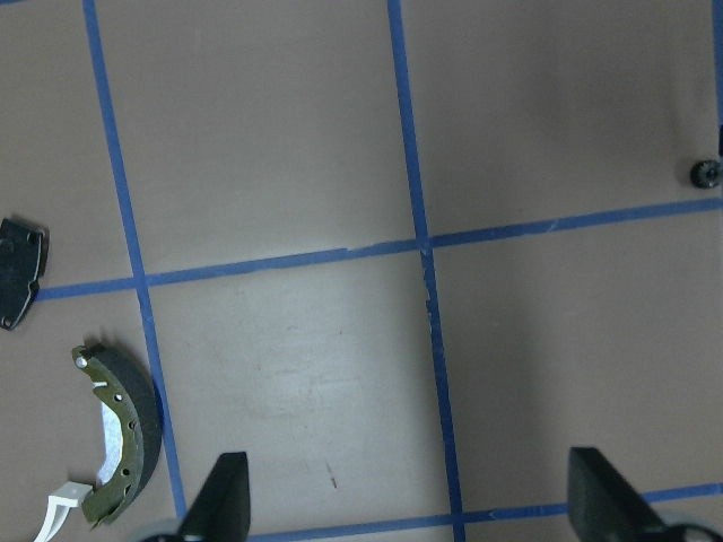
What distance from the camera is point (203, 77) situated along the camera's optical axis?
1.377 ft

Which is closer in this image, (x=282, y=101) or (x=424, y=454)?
(x=282, y=101)

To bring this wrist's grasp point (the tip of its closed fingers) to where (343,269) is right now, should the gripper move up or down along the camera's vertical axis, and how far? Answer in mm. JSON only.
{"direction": "up", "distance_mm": 61}

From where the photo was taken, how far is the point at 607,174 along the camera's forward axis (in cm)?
41.5

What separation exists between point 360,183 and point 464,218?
89mm

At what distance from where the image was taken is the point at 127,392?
42.4 cm

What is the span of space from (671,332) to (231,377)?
0.369m

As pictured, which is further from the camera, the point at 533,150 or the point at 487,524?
the point at 487,524

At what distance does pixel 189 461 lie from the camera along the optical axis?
46.0 centimetres

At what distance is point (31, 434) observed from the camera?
0.463m

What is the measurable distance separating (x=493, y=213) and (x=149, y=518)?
40.2 cm

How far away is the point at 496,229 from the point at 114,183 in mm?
316

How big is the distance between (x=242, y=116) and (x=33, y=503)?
0.393 meters

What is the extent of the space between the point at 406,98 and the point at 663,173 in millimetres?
212

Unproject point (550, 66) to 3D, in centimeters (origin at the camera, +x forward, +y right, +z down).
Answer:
(40.7, 14.5, -16.1)

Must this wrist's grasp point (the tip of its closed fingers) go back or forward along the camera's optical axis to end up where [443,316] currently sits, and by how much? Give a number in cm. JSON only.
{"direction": "forward", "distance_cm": 27.5}

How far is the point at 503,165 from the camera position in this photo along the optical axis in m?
0.418

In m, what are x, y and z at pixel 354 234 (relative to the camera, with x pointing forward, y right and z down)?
(0.430, -0.009, -0.032)

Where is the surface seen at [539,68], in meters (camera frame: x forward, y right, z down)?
(0.407, 0.136, -0.160)

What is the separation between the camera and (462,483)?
45.1 cm

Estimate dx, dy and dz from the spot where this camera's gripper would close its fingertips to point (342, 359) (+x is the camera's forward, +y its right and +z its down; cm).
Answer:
(28.3, -3.1, 1.6)

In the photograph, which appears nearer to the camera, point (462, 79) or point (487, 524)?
point (462, 79)

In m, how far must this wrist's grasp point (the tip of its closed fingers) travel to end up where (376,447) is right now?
0.305

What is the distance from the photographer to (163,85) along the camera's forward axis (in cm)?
42.2

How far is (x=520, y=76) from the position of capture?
1.341 ft
